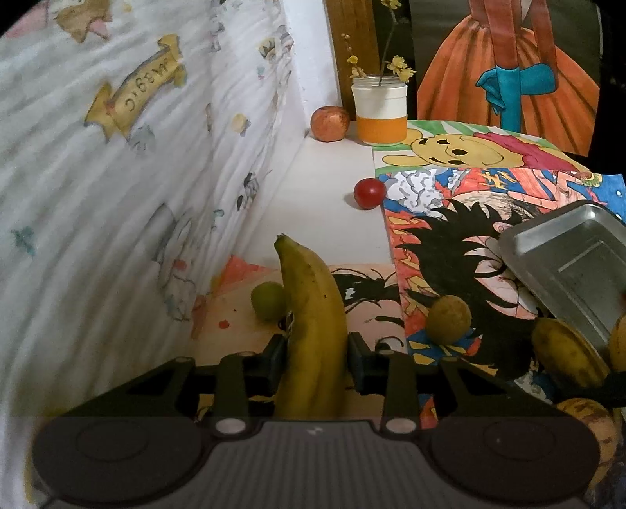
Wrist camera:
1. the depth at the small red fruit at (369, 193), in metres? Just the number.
0.269
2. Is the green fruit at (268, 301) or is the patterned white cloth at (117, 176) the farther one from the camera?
green fruit
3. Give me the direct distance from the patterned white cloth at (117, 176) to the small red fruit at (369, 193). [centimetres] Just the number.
22.6
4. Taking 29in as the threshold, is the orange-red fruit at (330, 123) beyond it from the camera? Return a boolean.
false
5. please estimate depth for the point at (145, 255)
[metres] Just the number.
0.104
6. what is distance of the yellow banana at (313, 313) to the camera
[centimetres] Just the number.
13.8
